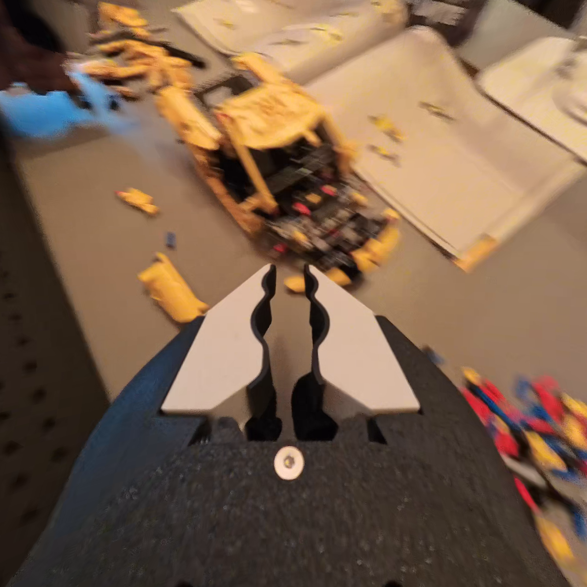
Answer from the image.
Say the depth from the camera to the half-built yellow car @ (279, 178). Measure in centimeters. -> 20.0 centimetres
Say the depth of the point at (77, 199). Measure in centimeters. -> 24.5 centimetres
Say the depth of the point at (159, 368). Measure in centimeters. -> 7.4 centimetres
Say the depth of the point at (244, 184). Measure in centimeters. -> 23.4 centimetres
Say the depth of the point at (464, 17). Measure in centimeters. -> 29.6 centimetres
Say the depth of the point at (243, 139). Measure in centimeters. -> 18.2 centimetres
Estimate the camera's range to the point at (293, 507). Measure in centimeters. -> 4.4 centimetres
